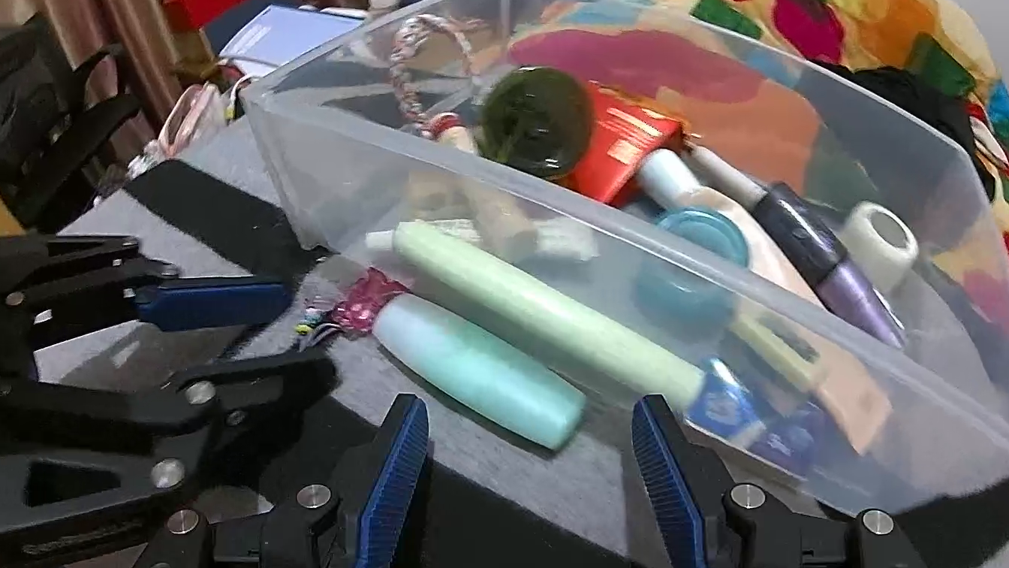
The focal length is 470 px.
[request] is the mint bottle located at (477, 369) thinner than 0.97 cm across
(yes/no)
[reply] no
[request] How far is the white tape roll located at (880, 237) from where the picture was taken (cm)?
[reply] 15.8 cm
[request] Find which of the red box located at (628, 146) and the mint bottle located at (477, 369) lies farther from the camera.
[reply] the red box
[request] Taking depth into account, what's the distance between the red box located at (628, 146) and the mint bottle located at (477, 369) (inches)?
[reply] 4.7 in
